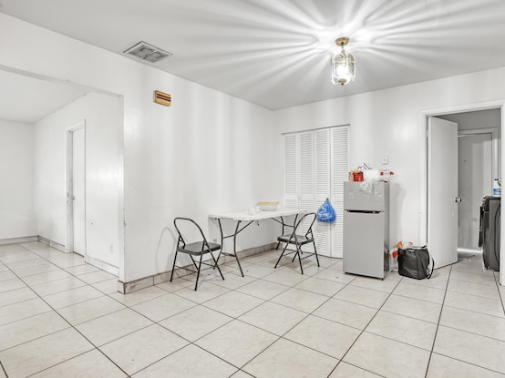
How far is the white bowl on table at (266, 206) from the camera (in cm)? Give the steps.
Endpoints: (256, 205), (278, 206)
Real size ≈ 34.8 cm
Size in the image = √((278 − 256)² + (206 − 205)²) = 22 px
Focal length ≈ 290 px
Depth = focal length × real size ÷ size in the image = 290 × 34.8 ÷ 22 = 458.7 cm
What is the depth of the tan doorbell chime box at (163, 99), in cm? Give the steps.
Endpoints: (153, 95), (171, 101)
Real size ≈ 23.2 cm
Size in the image = √((171 − 153)² + (101 − 95)²) = 19 px
Depth = focal length × real size ÷ size in the image = 290 × 23.2 ÷ 19 = 354.1 cm
